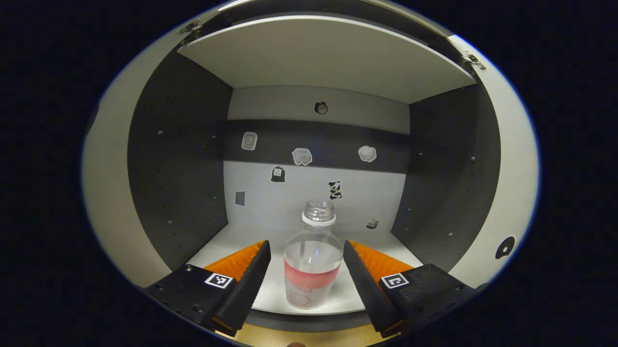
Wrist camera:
> the camera and the spot at <238, 214> more than 30 cm apart? (Y/N)
Y.
> the camera and the spot at <354, 234> more than 20 cm apart? (Y/N)
Y.
> the camera and the spot at <208, 182> more than 20 cm apart? (Y/N)
Y.
